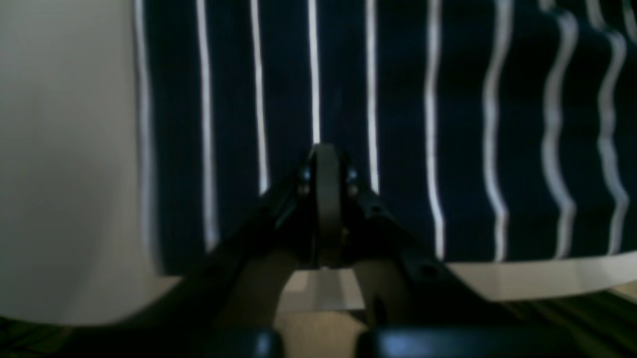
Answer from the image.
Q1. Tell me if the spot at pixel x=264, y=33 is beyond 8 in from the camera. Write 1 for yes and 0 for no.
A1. 0

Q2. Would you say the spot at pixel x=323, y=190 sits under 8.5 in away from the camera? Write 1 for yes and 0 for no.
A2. 1

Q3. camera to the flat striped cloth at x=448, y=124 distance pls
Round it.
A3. Approximately 5 in.

